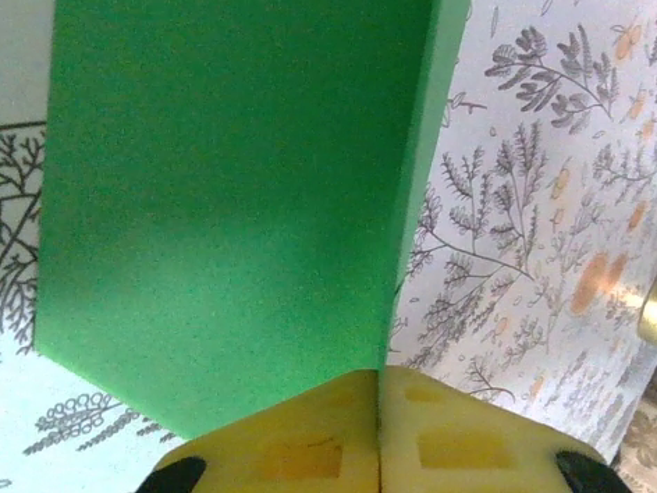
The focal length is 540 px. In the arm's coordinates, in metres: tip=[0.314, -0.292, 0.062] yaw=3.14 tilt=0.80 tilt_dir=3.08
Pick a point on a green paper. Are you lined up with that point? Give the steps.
Green paper: pixel (224, 138)
Where the gripper would land if lowered vertically: (287, 325)
Gap right in the picture: about -0.003 m
Gap up in the picture: about 0.039 m
Picture right, in the arm's axes = (cos(yaw), sin(yaw)) = (cos(3.14), sin(3.14)) = (-1.000, 0.002)
Picture up, in the arm's axes = (-sin(yaw), cos(yaw)) = (-0.002, -1.000)
Move = gap right * picture right + gap up * picture up = -0.003 * (-1.000, 0.002) + 0.039 * (-0.002, -1.000) = (0.003, -0.039) m
Goal = tip + move = (0.314, -0.292) + (0.003, -0.039) = (0.317, -0.331) m
Distance to move = sqrt(0.003^2 + (-0.039)^2) = 0.039 m
Lined up (within 0.02 m)? 0.039 >= 0.02, so no
